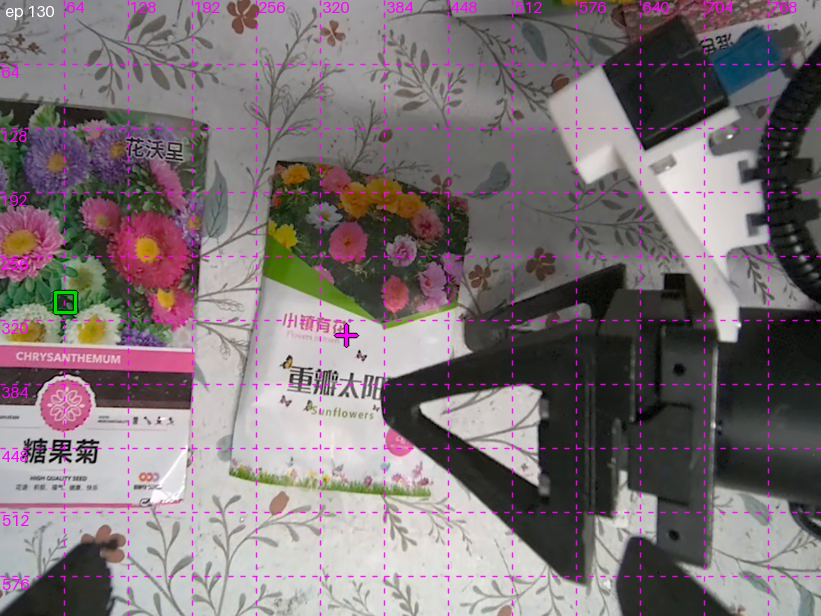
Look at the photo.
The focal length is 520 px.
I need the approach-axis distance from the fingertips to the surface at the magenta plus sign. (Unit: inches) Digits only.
6.2

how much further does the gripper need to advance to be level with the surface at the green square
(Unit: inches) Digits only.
5.9

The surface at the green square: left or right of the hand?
left

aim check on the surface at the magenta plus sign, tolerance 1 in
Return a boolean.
false

